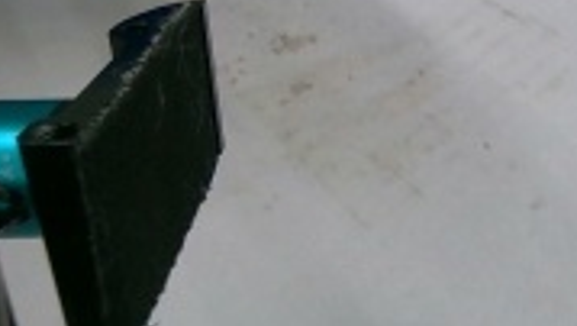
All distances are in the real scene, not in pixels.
Pixel (275, 46) to pixel (253, 91), how far? A rough figure will do. Tell me briefly.
Around 3 centimetres, point to point.
What depth would a depth sensor at the camera report for pixel (301, 143)? A rough figure will do. Tell me briefly.
Roughly 27 centimetres.
How far does pixel (317, 30) sit from pixel (301, 143)? A rough figure will do. Tell me briefly.
It comes to 7 centimetres.
What depth does the camera see pixel (333, 201) at? A rough figure will do. Tell me briefly.
25 centimetres, roughly.
How far back from the lens is pixel (253, 91)? A rough figure will do. Tell me briefly.
Looks like 30 centimetres.
